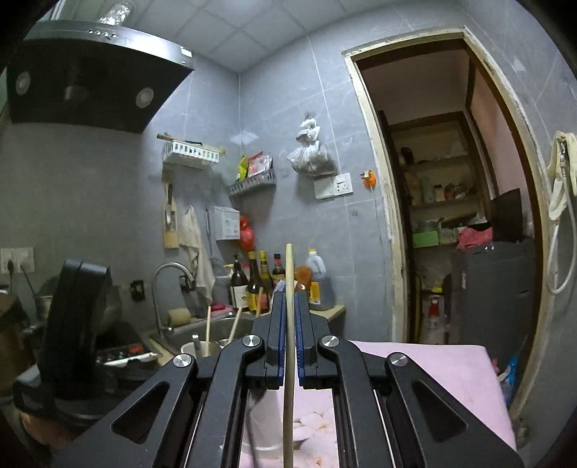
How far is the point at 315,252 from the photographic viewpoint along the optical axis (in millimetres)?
909

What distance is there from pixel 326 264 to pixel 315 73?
0.983 meters

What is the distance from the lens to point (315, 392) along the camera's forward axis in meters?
0.327

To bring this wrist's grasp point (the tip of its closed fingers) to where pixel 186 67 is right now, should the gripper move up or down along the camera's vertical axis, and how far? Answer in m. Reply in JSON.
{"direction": "up", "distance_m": 0.553}

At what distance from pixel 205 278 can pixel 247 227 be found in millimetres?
361

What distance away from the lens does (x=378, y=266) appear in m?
0.812

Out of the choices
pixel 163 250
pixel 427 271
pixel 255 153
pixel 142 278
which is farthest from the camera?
pixel 427 271

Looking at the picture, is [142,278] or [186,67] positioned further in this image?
[142,278]

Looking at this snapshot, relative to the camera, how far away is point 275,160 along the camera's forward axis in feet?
3.577

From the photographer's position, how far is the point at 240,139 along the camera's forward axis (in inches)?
49.07

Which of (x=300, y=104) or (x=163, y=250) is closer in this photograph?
(x=163, y=250)

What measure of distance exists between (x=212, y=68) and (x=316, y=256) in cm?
136.8

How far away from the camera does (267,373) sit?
69mm

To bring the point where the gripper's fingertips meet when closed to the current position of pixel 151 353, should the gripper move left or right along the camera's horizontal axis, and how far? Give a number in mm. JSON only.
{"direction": "left", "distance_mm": 300}

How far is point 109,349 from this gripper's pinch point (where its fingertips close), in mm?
536

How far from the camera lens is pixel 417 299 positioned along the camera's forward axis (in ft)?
5.214

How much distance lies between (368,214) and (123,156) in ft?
3.396

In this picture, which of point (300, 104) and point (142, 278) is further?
point (300, 104)

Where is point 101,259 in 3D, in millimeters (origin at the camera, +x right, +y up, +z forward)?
(-676, -69, 604)

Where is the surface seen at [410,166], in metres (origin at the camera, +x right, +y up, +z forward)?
(1.181, 0.700, 1.790)

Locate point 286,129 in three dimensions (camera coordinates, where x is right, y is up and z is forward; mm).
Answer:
(-1, 571, 1045)

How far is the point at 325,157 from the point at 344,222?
0.276 meters

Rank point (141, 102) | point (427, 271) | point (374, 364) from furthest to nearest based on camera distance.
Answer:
point (427, 271) > point (141, 102) > point (374, 364)

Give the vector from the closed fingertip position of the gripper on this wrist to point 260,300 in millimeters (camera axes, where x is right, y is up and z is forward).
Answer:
(-106, -211, 765)

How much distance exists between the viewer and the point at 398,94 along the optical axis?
164.4cm

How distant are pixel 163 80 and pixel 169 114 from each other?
1.409ft

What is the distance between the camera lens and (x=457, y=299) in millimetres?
1071
